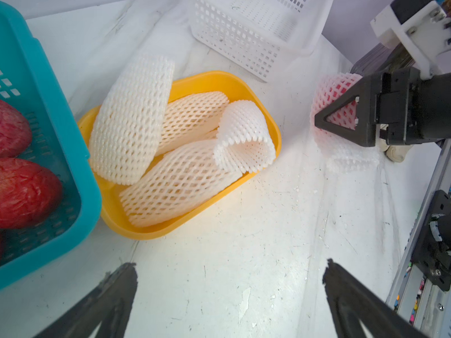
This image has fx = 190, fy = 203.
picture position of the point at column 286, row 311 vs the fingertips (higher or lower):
lower
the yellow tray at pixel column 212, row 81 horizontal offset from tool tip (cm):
left: 3.3
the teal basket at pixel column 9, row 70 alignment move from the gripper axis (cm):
left: 27.2, then up: 8.1
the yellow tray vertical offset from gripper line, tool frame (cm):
up: 6.5
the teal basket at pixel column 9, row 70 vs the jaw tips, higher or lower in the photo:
higher
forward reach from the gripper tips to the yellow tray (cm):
26.2
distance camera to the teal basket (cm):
23.1
